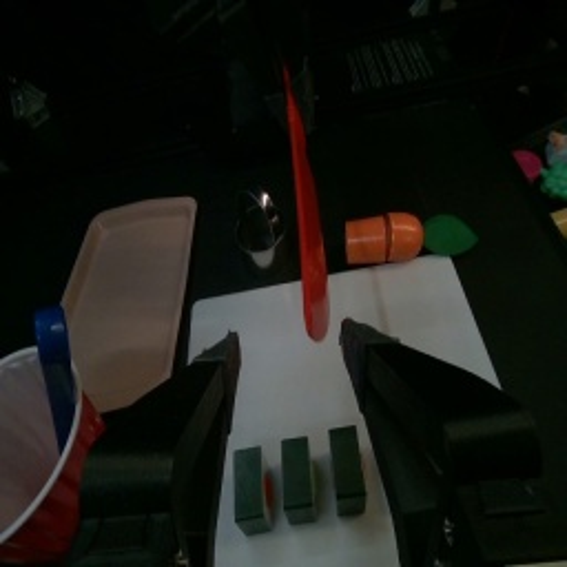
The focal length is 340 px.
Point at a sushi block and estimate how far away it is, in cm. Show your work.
Location: (284, 477)
Opposite edges: (284, 481), (313, 479)
Size in the image = √((313 − 284)² + (481 − 479)²) = 29 px
Real size ≈ 1.9 cm
Distance from the camera = focal length × real size ÷ size in the image = 340 × 1.9 ÷ 29 = 22.3 cm
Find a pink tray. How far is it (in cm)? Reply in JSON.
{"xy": [125, 277], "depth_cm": 39.2}
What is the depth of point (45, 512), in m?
0.185
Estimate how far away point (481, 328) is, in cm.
29.4
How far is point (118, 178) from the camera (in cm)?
49.5
